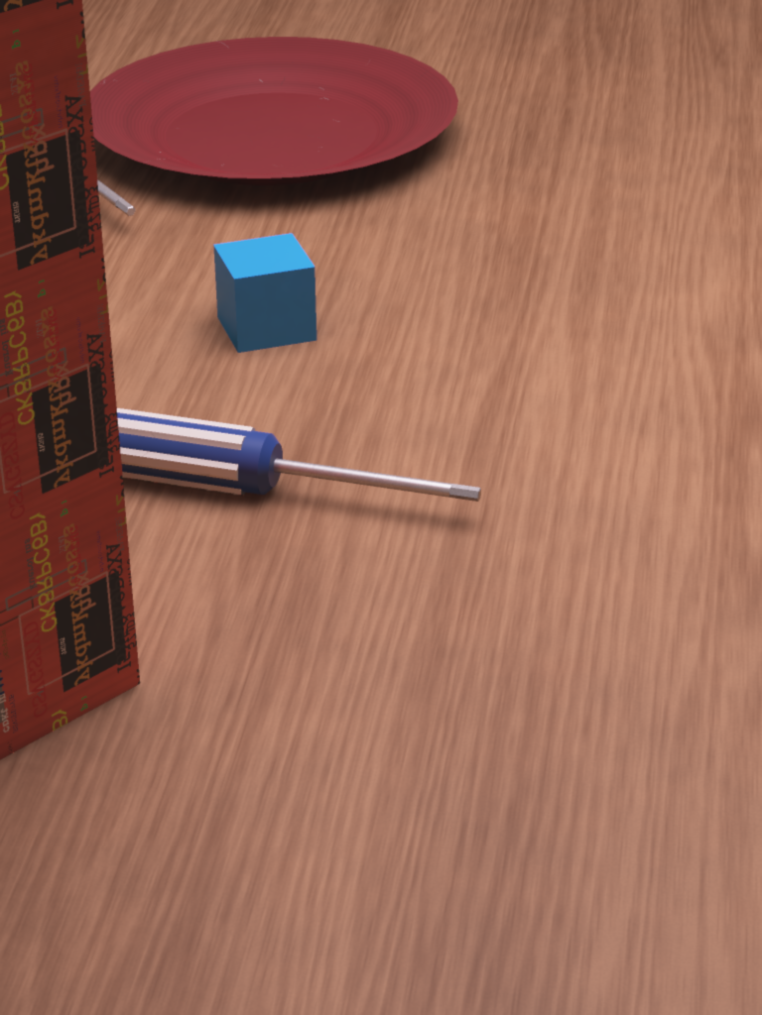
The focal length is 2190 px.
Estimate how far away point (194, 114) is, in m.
1.04
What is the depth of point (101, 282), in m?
0.59
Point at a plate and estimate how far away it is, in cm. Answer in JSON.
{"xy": [271, 108], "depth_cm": 104.8}
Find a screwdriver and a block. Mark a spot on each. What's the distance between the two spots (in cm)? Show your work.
Screwdriver: pixel (236, 459), depth ≈ 74.5 cm
Block: pixel (265, 292), depth ≈ 83.7 cm
Offset in the image plane ≈ 6.6 cm
Depth offset = 83.7 - 74.5 = 9.2 cm
Total distance = √(offset in the image plane² + depth offset²) = √(6.6² + 9.2²) = 11.3 cm
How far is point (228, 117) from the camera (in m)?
1.04
